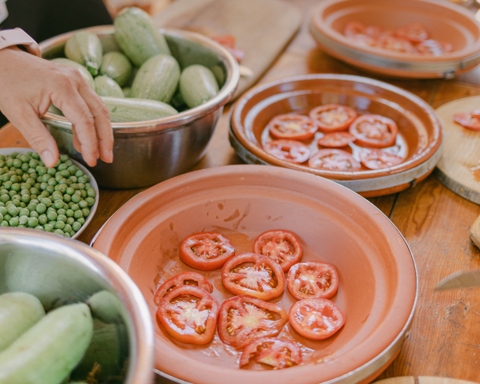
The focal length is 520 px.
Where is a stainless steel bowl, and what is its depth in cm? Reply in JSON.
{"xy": [159, 135], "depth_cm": 61.6}
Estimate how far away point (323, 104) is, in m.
0.89
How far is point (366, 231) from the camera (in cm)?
59.5
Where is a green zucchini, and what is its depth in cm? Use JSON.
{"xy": [136, 109], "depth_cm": 63.1}
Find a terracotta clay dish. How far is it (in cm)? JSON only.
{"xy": [356, 98], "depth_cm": 87.2}
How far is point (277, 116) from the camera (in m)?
0.85
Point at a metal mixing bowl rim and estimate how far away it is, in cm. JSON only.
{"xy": [165, 120], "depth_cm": 60.5}
